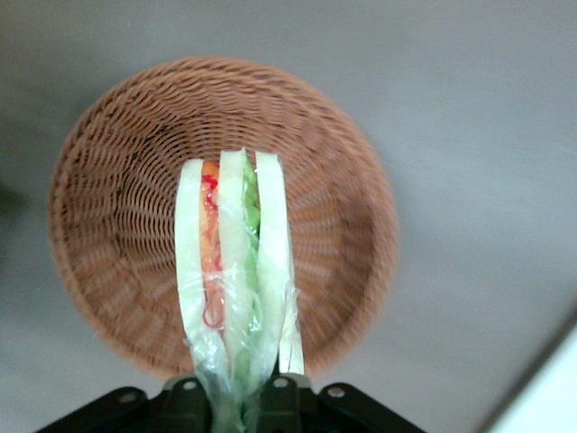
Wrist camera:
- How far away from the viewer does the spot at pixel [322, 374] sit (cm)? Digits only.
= 38.0
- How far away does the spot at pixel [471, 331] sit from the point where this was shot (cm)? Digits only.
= 35.8
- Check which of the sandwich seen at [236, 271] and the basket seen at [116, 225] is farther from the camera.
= basket
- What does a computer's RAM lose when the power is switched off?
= The data stored in it.
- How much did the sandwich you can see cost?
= I can't tell from the photo.
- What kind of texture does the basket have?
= A woven, wicker-like texture.
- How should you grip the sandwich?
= Gently, so it doesn't get squashed.
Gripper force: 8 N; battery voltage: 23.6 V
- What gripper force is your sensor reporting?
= 8 N.
